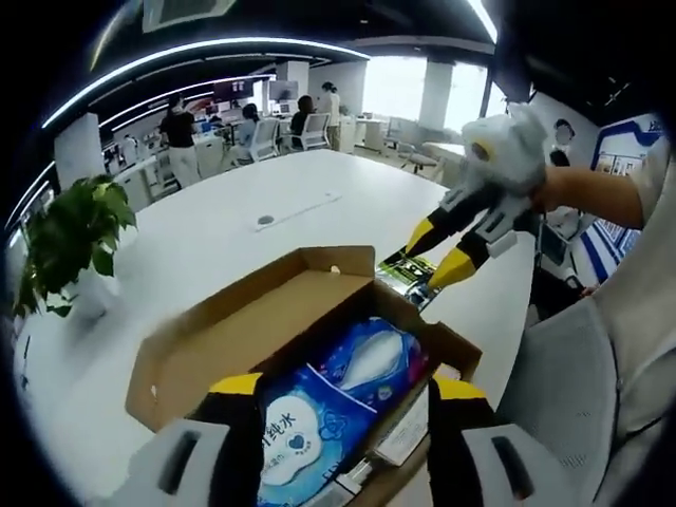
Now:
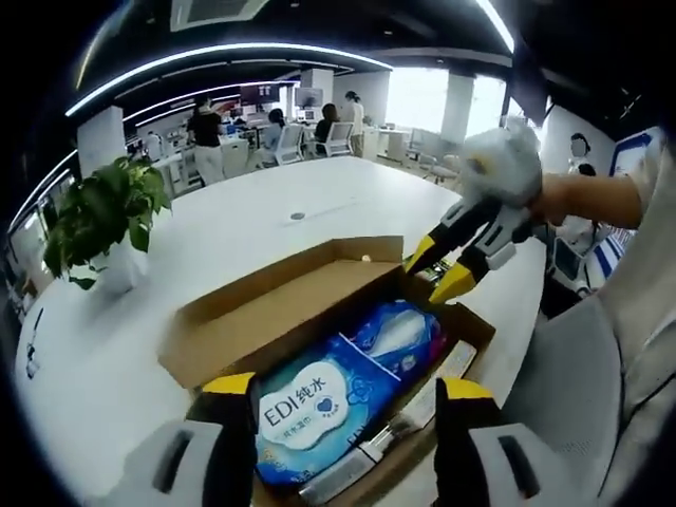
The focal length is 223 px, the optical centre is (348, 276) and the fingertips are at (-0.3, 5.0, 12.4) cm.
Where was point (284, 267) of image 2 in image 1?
[249, 284]
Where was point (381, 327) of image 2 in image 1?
[353, 353]
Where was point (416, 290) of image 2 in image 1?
[392, 306]
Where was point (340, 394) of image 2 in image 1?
[312, 430]
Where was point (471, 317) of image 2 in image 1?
[454, 338]
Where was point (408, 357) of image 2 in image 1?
[383, 387]
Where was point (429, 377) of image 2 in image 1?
[409, 408]
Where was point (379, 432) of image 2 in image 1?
[356, 465]
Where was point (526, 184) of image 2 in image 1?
[529, 172]
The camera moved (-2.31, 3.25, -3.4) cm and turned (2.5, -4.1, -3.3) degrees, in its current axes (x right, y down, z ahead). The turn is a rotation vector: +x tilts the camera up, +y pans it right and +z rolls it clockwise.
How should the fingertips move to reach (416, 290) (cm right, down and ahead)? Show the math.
Match in image 1: (392, 306)
Lens distortion: small
With the camera's turn undone = (392, 306) rotated by (-2.5, 4.1, 3.3) degrees = (407, 320)
Parallax in y = 320 − 290 = 30 px
Pixels from centre = 320 − 276 = 44 px
Depth = (focal length × move down − pixels from centre × move ahead) ÷ parallax = (223 × 3.25 − 44 × (-3.4)) ÷ 30 = (724.75 − (-149.6)) ÷ 30 = 874.35 ÷ 30 = 29.1 cm
Right of the camera ≈ 9.2 cm
Down from the camera ≈ 2.0 cm
From the fingertips = (right, down, depth) − fingertips = (9.2, 2.0, 29.1) − (-0.3, 5.0, 12.4) = (9.5, -3.0, 16.7) cm
Between the fingers? no
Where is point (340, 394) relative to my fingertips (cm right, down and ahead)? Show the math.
Match in image 1: (312, 430)
Lens distortion: too large to triangulate
Estimated depth ≈ 20.4 cm
Right of the camera ≈ -0.8 cm
Down from the camera ≈ 12.0 cm
From the fingertips = (right, down, depth) − fingertips = (-0.8, 12.0, 20.4) − (-0.3, 5.0, 12.4) = (-0.5, 7.0, 8.0) cm
Between the fingers? no
